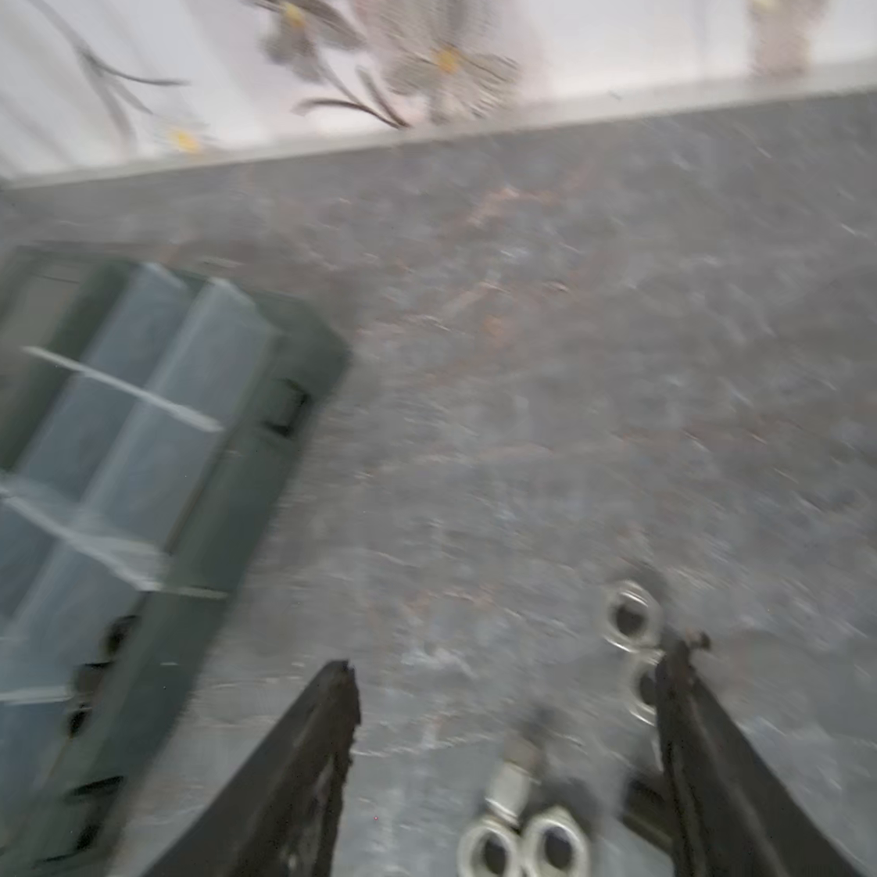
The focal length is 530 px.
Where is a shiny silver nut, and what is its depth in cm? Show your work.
Location: (554, 842)
Edges: (520, 841), (588, 841)
Size in the image = 588 - 520 = 68 px
Actual size ~ 2.6 cm
Depth = focal length * actual size / size in the image = 530 * 2.6 / 68 = 20.3 cm
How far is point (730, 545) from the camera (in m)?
0.228
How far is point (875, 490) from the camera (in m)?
0.218
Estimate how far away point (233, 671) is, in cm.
27.9
